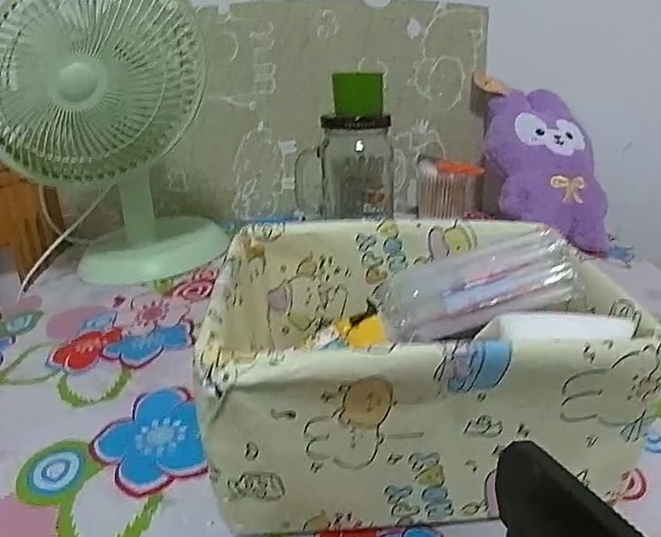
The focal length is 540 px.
How far does the camera sit from the patterned board at 278,84 (centimeters)? Digits only.
Answer: 63.7
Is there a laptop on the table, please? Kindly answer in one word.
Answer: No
does the green cap at 358,94 sit closer to the lens than the yellow fabric storage box at 401,445 does
(Y/N)
Answer: N
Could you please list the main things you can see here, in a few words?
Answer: Fan, fabric storage box, glass jar, plush toy, cotton swabs
Find the depth of the green table fan at 93,102. Give it in centimeters. Digits only.
Answer: 40.8
distance the patterned board at 278,84 and the green cap at 358,94
Give it in centimeters. Digits only.
Answer: 15.5
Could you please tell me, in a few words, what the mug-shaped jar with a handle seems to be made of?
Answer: Clear glass
